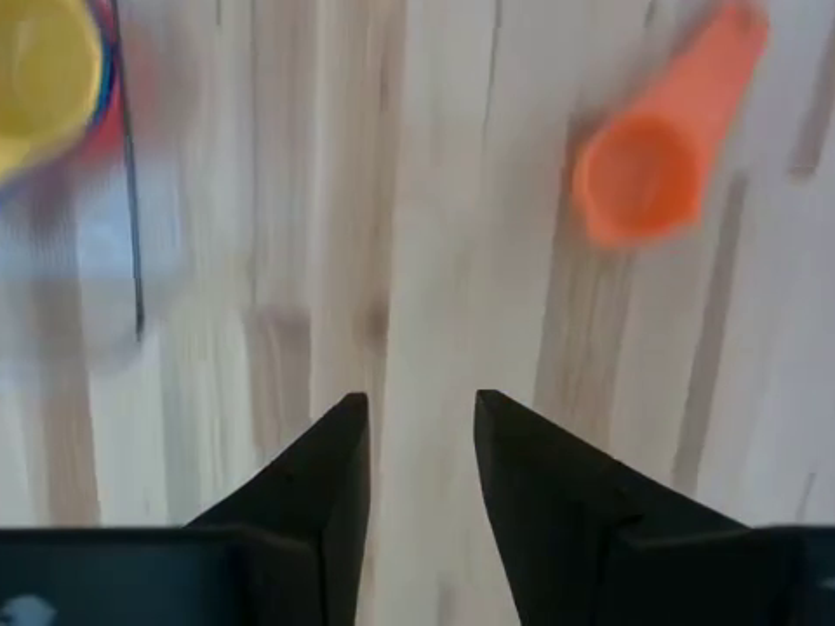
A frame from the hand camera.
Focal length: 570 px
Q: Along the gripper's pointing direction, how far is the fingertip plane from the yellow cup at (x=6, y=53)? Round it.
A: 18 cm
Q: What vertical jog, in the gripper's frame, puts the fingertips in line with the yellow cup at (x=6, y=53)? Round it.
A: Up: 8 cm
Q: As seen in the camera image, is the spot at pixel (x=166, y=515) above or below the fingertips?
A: Below
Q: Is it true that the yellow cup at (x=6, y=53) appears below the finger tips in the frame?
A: No
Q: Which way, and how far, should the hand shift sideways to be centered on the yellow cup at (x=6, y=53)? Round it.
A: Left: 17 cm
